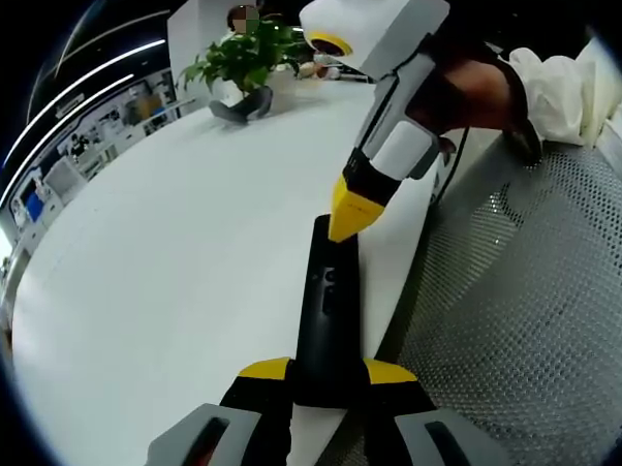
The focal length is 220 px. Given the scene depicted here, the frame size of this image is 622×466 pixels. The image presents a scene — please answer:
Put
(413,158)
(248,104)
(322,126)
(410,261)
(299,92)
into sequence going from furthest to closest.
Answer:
(299,92)
(248,104)
(322,126)
(410,261)
(413,158)

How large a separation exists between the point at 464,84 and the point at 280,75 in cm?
55.9

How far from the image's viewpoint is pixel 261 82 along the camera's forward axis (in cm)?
47.9

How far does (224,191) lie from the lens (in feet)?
0.870

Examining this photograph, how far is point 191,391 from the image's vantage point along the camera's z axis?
105 mm

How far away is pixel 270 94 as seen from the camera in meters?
0.489

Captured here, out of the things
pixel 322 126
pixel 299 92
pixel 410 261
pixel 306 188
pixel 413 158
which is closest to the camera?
pixel 413 158

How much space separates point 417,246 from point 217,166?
0.311m

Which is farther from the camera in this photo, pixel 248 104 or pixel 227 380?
pixel 248 104

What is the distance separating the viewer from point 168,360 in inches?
4.71

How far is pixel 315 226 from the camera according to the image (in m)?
0.182

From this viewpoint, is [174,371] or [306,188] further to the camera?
[306,188]

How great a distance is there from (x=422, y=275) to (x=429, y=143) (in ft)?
0.376

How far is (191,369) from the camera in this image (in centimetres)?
11.6

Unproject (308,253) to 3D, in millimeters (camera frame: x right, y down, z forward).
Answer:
(-2, 17, 183)

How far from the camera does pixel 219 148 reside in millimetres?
385

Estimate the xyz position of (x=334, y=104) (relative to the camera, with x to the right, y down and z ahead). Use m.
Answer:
(0.062, -0.386, 0.573)

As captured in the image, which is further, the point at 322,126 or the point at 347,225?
the point at 322,126

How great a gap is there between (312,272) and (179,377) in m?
0.130

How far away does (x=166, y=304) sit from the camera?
15.4 centimetres

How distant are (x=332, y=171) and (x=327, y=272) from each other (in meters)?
0.170

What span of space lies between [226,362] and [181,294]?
76 mm

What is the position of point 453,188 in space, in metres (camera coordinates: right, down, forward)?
(0.149, -0.050, 0.194)
